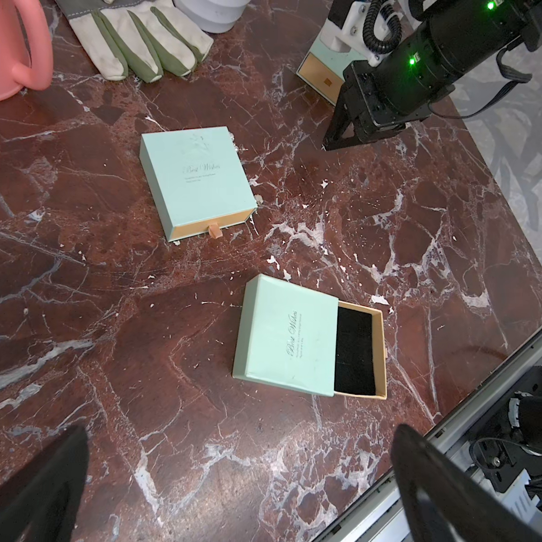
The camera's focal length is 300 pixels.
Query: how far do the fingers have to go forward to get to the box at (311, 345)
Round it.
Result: Approx. 17 cm.
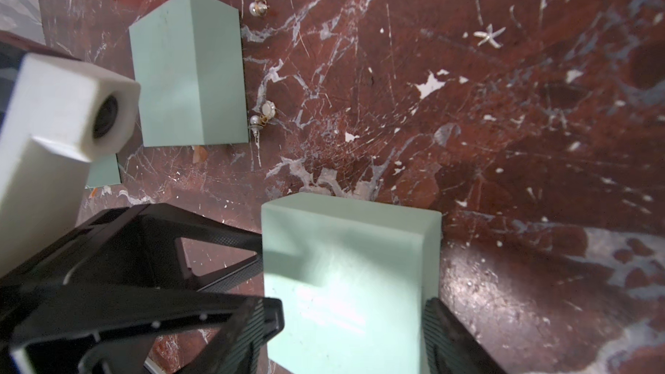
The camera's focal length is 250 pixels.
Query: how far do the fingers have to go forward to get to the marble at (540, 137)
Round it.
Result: Approx. 3 cm.
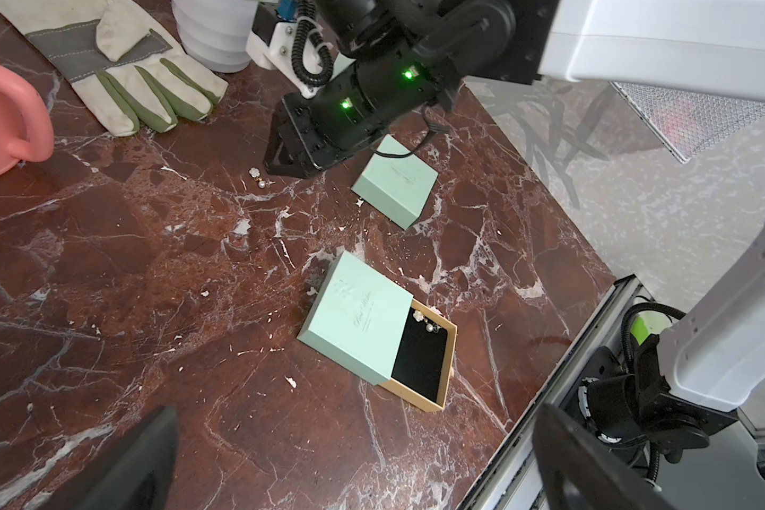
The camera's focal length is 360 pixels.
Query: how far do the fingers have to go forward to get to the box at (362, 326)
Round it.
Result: Approx. 21 cm.
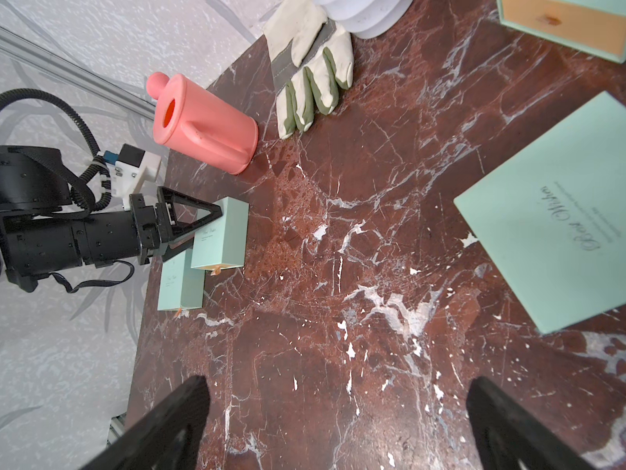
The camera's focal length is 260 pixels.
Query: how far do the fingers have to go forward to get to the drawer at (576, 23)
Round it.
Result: Approx. 15 cm.
